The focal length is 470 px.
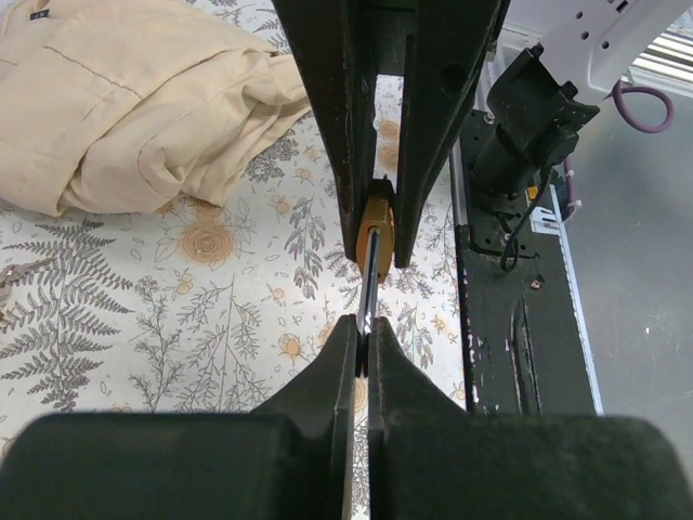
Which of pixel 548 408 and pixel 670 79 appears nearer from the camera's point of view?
pixel 548 408

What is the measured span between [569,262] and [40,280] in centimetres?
48.8

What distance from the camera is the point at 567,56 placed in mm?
370

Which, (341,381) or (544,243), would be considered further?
(544,243)

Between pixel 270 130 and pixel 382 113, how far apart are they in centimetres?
14.2

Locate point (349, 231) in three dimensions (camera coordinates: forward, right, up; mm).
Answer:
(175, 1, 11)

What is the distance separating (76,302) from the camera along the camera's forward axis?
1.197 feet

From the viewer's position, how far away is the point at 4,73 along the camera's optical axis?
1.318 ft

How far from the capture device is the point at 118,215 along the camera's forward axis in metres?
0.407

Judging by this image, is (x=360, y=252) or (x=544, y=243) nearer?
(x=360, y=252)

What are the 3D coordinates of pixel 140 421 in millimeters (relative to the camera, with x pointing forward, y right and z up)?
(34, -15, -12)

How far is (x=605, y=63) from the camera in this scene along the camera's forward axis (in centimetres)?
35.6

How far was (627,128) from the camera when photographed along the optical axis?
2.059ft

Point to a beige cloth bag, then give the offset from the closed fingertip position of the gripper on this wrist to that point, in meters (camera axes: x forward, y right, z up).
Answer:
(105,96), offset (0.233, -0.198, 0.151)

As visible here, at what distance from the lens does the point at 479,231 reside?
0.471 meters

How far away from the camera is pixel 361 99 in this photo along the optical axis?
15.1cm

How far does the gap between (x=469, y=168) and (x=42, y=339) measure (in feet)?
1.385

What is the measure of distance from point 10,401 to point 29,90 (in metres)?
0.240
